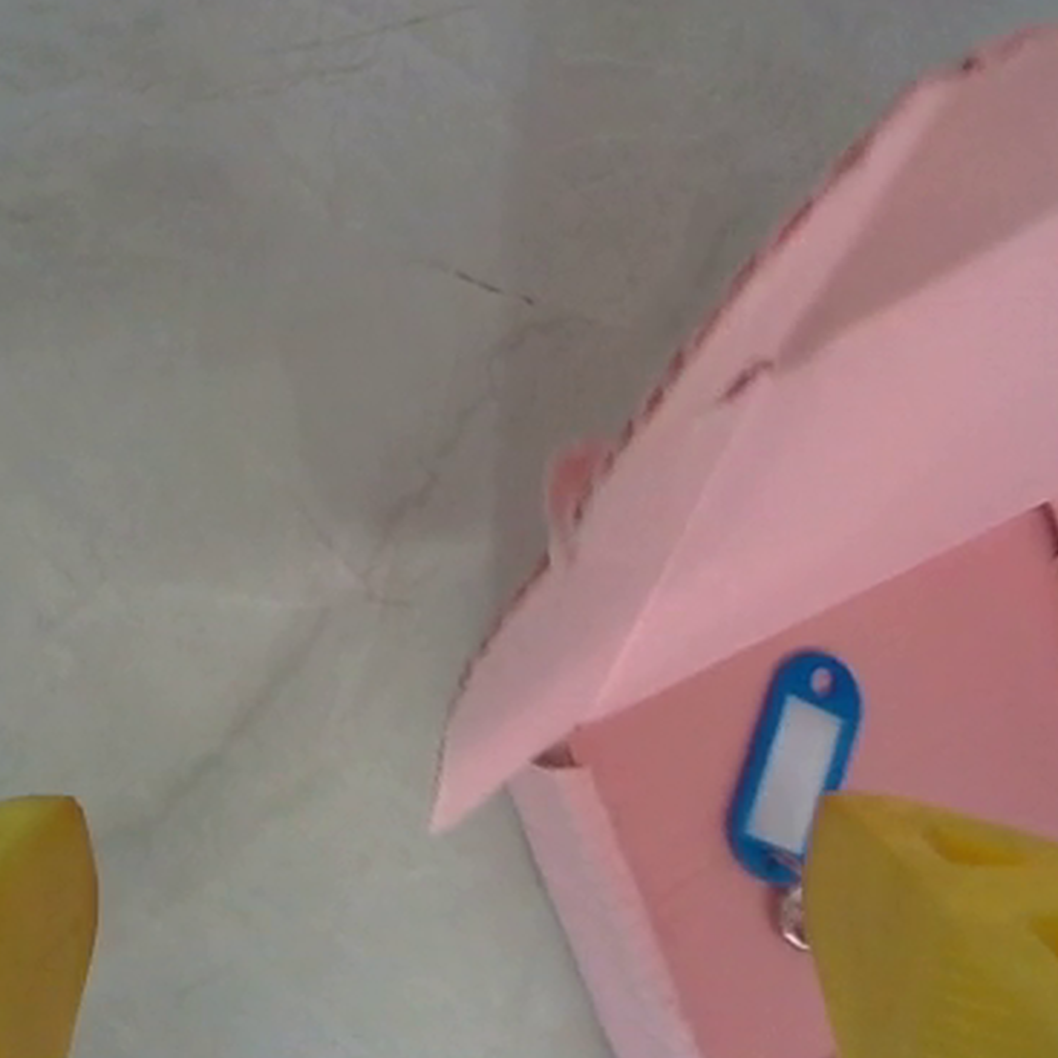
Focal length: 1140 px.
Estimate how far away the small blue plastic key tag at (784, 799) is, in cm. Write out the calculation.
Physical size ≈ 4.9 cm
Opposite edges: (760, 878), (831, 655)
Size in pixels = √((831 − 760)² + (878 − 655)²) = 234 px
Distance = focal length × physical size ÷ size in pixels = 1140 × 4.9 ÷ 234 = 23.9 cm
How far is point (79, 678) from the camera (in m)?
0.207
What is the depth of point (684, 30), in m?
0.260
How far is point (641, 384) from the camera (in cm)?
24.6
